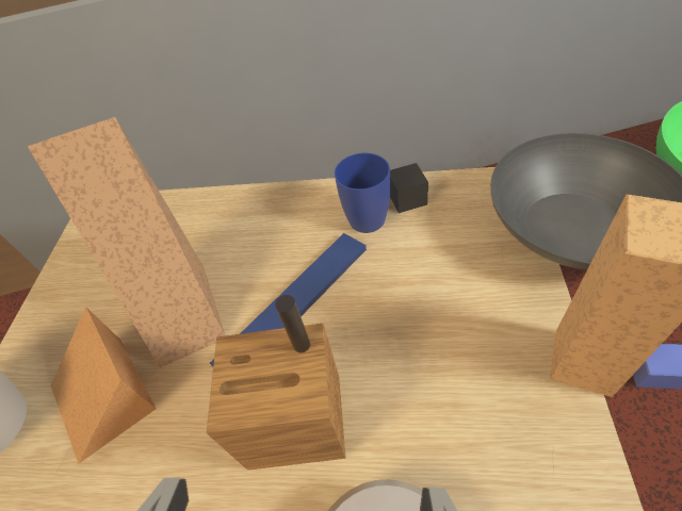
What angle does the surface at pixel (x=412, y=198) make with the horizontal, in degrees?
about 90 degrees

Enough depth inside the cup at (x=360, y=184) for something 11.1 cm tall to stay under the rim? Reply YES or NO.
NO

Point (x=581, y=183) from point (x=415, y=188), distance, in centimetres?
about 15.1 cm

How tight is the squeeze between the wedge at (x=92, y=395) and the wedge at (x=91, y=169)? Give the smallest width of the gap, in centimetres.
about 1.6 cm

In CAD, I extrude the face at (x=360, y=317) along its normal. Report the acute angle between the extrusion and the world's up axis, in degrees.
about 0 degrees

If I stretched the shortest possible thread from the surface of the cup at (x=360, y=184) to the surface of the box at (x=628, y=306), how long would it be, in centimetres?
about 16.4 cm

